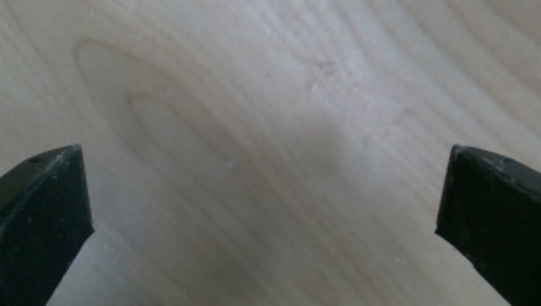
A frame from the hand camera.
Please give distance of the point at (161, 211) from the point at (213, 16). Give it in inches. Answer in a sentence.
The actual distance between the point at (161, 211) and the point at (213, 16) is close to 2.5 inches.
Quick one: depth of the point at (19, 87)? Give it in inches. Answer in a sentence.
In this image, the depth of the point at (19, 87) is roughly 4.2 inches.
Please determine how far apart the point at (57, 92) and the point at (19, 87) are. Give it in inches. Answer in a sentence.
The actual distance between the point at (57, 92) and the point at (19, 87) is close to 0.4 inches.
Please report the distance between the lens and the point at (213, 16). Give it in inches. Answer in a sentence.
The point at (213, 16) has a depth from the camera of 4.4 inches.
Looking at this photo, what's the depth of the point at (25, 104)? Give it in inches. Answer in a sentence.
The depth of the point at (25, 104) is 4.2 inches.
What distance is the point at (132, 21) from the camera at? Give it in inches. Answer in a sentence.
The depth of the point at (132, 21) is 4.3 inches.
What distance separates the point at (517, 12) from the camera? Give it in inches. Answer in a sentence.
In camera coordinates, the point at (517, 12) has a depth of 5.1 inches.
Estimate how far from the lens the point at (161, 211) is. Give it in inches. Answer in a sentence.
The camera's distance to the point at (161, 211) comes out to 4.8 inches.
